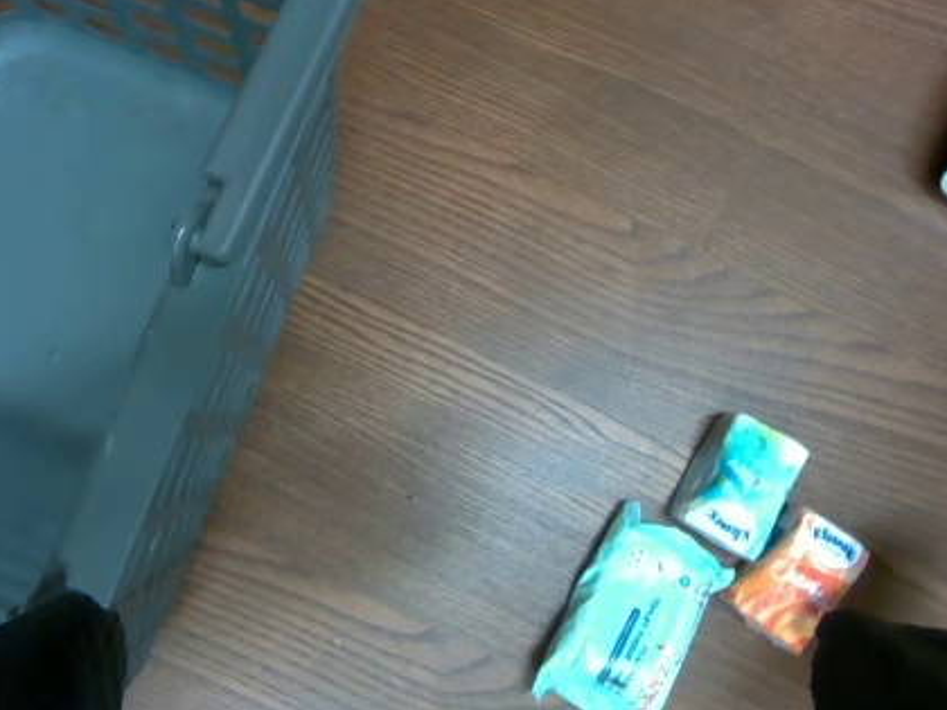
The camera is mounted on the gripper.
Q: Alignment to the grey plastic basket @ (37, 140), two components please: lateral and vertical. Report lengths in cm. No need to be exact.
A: left by 25 centimeters, up by 1 centimeter
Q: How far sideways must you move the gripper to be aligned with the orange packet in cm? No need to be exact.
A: right by 19 centimeters
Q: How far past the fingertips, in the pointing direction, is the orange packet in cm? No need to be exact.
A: 26 centimeters
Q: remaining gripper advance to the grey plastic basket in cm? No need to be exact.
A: 37 centimeters
